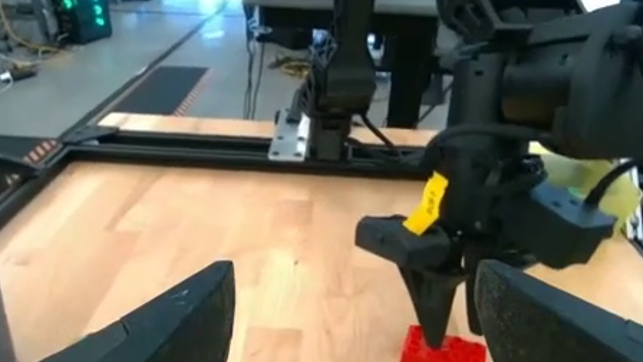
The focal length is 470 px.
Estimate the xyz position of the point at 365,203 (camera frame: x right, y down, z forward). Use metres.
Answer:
(0.055, 0.029, 0.592)

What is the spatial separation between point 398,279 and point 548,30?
0.28 meters

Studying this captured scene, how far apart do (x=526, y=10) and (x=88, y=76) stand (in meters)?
3.89

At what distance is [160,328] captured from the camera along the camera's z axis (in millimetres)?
71

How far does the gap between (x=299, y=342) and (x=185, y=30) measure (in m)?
5.07

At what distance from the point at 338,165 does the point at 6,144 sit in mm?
2602

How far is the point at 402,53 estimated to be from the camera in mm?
1028

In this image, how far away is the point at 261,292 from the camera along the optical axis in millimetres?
440

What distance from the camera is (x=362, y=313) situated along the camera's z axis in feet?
1.38

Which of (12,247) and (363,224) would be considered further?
(12,247)

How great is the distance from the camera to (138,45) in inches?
174.67

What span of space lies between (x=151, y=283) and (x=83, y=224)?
14.0cm

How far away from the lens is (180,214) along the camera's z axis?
21.56 inches

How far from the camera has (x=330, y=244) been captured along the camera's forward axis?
0.51 m

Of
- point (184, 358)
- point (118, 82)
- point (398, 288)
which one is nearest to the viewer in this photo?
point (184, 358)

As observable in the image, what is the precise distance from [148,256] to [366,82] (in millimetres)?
329

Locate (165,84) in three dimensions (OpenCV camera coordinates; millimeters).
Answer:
(-1148, -708, 3435)

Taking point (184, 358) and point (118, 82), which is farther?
point (118, 82)

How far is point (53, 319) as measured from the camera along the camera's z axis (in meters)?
0.39

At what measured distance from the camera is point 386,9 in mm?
1003

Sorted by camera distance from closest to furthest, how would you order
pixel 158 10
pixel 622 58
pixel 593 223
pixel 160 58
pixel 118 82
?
pixel 622 58 → pixel 593 223 → pixel 118 82 → pixel 160 58 → pixel 158 10

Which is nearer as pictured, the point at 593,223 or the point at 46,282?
the point at 593,223

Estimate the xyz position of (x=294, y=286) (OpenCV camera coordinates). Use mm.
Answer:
(-26, 104, 450)
